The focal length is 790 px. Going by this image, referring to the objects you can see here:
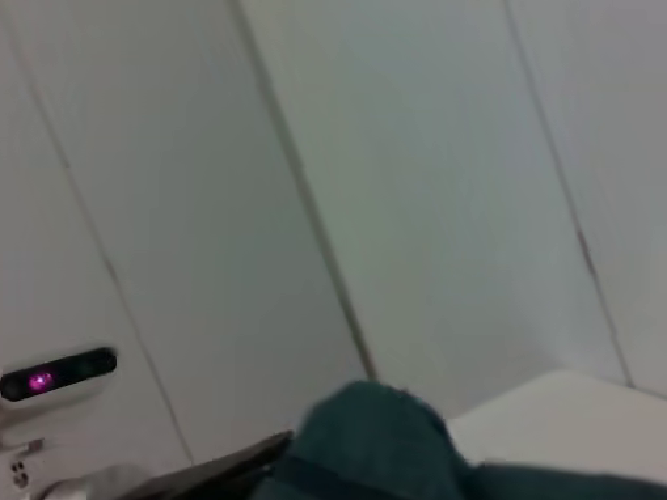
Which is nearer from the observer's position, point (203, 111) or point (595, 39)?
point (595, 39)

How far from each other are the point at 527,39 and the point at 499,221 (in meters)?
0.211

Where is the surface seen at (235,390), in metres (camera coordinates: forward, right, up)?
(1.448, -0.178, -0.255)

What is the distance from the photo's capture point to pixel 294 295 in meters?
1.442

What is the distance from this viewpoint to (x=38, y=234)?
4.529 feet

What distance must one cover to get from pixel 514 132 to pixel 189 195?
813 mm

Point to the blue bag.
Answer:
(444, 486)

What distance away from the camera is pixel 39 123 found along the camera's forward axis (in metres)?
1.371

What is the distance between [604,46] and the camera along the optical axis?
55.8 cm

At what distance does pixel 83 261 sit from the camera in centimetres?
139.2

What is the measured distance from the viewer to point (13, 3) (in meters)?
1.354

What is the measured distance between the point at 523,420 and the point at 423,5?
1.323 feet

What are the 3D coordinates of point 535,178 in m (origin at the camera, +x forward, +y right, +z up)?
(0.708, 0.181, 0.064)

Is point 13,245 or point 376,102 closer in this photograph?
point 376,102

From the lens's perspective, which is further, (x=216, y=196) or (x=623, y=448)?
(x=216, y=196)

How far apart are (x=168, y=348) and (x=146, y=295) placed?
0.104m

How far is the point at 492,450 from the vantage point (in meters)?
0.691

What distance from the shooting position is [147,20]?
1380 mm
